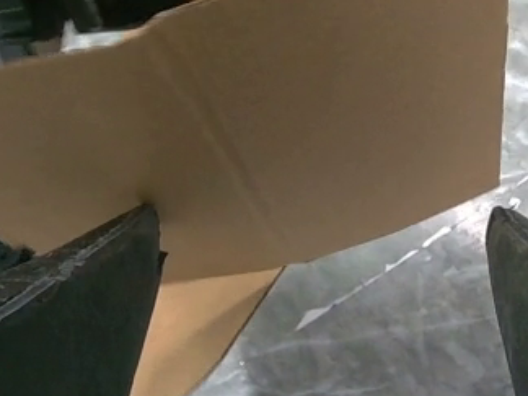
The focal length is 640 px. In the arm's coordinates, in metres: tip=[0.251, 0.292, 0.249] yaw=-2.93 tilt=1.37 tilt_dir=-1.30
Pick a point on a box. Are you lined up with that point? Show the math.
Box: at (302, 113)
Spot straight below the gripper: (455, 373)
Offset right in the image ≈ 0.003 m
Offset up in the image ≈ 0.016 m
Image right, in the arm's axes = (cos(yaw), sin(yaw)) = (cos(-2.93), sin(-2.93)) = (-0.978, -0.210)
Image up, in the arm's axes = (-sin(yaw), cos(yaw)) = (0.210, -0.978)
Move = offset right * image right + offset up * image up = 0.003 * (-0.978, -0.210) + 0.016 * (0.210, -0.978) = (0.000, -0.016) m
New position = tip + move = (0.251, 0.292) + (0.000, -0.016) = (0.251, 0.276) m
Distance to move = sqrt(0.000^2 + (-0.016)^2) = 0.016 m
Lined up (within 0.02 m)? 0.016 < 0.02, so yes
